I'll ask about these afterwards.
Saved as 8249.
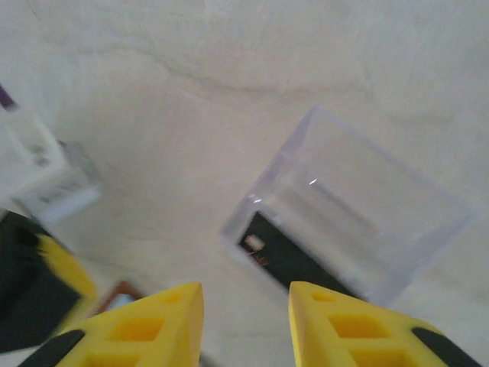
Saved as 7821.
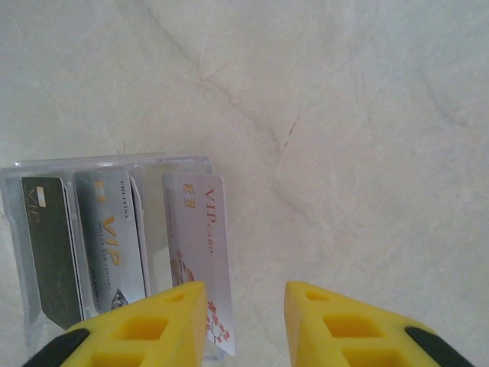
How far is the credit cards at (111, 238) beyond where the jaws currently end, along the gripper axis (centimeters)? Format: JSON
{"value_cm": 5.8}
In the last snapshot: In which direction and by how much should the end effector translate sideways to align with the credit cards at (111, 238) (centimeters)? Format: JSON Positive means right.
{"right_cm": -6.9}
